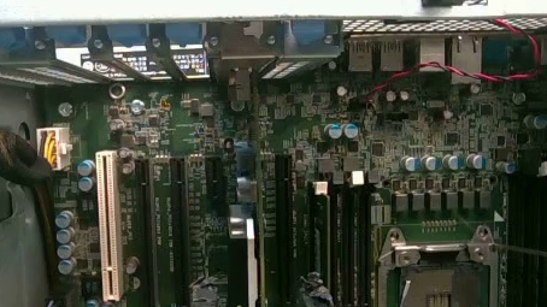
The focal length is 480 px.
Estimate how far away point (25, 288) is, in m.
0.25
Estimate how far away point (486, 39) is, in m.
0.27
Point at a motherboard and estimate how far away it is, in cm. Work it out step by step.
Pixel: (206, 204)
Edges: (63, 277), (508, 203)
Size in the image = sqrt((508 - 63)**2 + (277 - 203)**2) = 451 px
True size ~ 27.4 cm
Depth = focal length * true size / size in the image = 480 * 27.4 / 451 = 29.2 cm
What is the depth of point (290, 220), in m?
0.28
